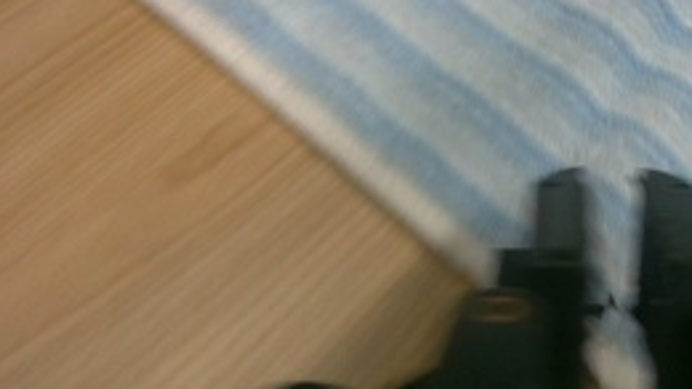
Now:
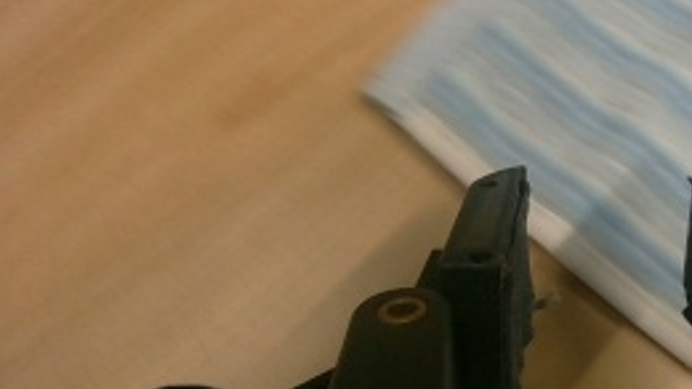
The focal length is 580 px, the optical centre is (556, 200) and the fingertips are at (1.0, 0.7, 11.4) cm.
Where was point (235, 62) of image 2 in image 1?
[179, 119]
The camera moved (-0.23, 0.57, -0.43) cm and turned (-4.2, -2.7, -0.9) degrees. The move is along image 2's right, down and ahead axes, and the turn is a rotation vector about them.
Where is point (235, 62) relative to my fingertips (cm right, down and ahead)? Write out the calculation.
Same point in image 1: (179, 119)
Lens distortion: small
With the camera's turn undone = (179, 119) rotated by (4.2, 2.7, 0.9) degrees = (214, 72)
Disparity in x = 214 - 235 = -21 px
Pixels from centre = 214 - 556 = -342 px
Depth = (focal length * move right - pixels from centre * move ahead) / disparity = (580 * (-0.23) - (-342) * (-0.43)) / (-21) = (-133.4 - 147.06) / (-21) = -280.46 / (-21) = 13.4 cm
Right of the camera = (x - centre x) * depth / focal length = (235 - 556) * 13.4 / 580 = -7.4 cm
Down from the camera = (y - centre y) * depth / focal length = (62 - 200) * 13.4 / 580 = -3.2 cm
From the fingertips = (right, down, depth) - fingertips = (-7.4, -3.2, 13.4) - (1.0, 0.7, 11.4) = (-8.4, -3.9, 2.0) cm
Is that point where the fingertips would close? no
